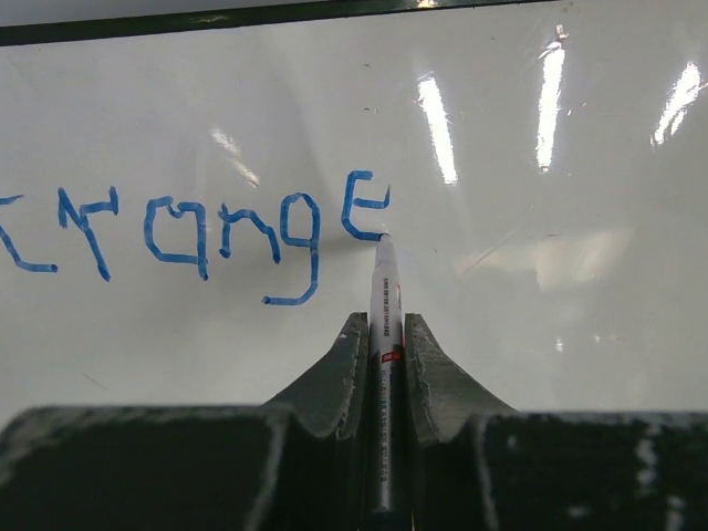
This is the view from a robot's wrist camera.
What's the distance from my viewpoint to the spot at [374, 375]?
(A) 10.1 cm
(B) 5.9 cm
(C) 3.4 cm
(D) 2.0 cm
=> (A)
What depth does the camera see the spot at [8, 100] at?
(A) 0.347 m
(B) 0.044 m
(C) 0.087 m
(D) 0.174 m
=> (D)
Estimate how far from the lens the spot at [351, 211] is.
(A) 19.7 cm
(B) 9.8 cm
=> (A)
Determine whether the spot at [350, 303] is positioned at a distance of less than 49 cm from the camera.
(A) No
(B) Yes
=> (B)
